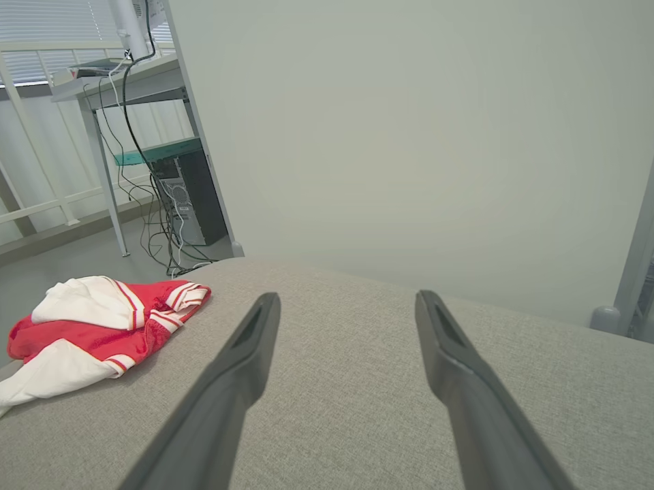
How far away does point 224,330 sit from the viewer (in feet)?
1.28

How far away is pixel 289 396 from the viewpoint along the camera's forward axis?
27.8cm

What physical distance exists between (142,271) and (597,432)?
69.85 inches

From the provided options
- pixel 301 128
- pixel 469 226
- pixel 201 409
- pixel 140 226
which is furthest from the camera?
pixel 140 226

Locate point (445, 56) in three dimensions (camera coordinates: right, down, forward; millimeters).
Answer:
(190, -302, 547)

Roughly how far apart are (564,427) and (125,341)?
441mm

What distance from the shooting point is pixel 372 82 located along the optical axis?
0.63m

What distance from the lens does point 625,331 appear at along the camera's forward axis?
0.52 metres

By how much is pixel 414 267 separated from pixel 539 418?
51.4 cm

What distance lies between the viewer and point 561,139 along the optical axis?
0.49 metres

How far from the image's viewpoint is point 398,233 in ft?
2.36

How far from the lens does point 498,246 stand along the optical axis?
0.60 m

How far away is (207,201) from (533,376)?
66.61 inches

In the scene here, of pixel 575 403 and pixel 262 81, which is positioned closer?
pixel 575 403

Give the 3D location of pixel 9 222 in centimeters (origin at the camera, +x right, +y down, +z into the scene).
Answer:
(-196.6, -13.6, 212.5)

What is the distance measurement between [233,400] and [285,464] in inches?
7.65

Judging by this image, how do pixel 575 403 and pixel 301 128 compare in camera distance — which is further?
pixel 301 128

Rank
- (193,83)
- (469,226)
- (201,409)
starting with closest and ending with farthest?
(201,409), (469,226), (193,83)

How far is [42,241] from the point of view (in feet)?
7.07

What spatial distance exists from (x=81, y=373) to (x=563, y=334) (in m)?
0.47

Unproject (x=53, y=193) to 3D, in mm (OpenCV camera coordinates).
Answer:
(-1773, -331, 2253)

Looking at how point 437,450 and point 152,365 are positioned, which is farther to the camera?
point 152,365

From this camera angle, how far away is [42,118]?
85.65 inches
